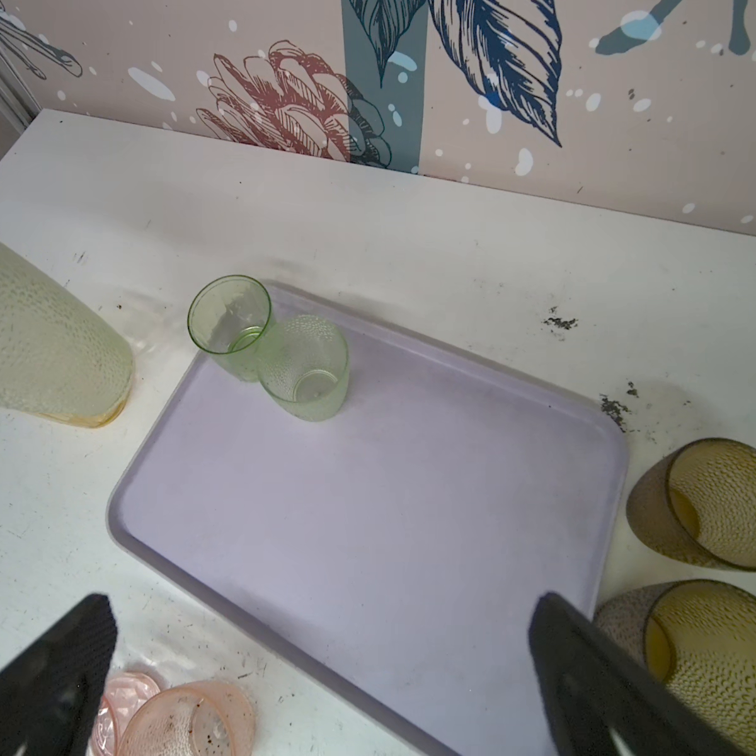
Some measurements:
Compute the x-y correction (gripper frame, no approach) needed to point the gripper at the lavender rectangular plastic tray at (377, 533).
Go 4.7 centimetres to the right and 18.0 centimetres down.
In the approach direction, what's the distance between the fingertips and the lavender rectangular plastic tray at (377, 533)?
19.2 centimetres forward.
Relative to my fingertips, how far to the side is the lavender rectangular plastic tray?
My estimate is 4.7 centimetres to the right.
